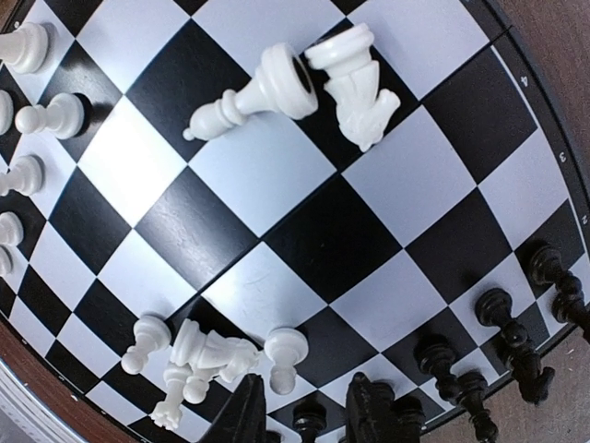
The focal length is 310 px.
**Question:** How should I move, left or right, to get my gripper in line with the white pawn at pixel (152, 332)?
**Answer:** Left

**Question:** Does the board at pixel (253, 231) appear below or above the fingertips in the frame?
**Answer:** Above

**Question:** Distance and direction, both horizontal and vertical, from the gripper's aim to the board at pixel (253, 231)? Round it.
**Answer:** Left 2 cm; up 5 cm

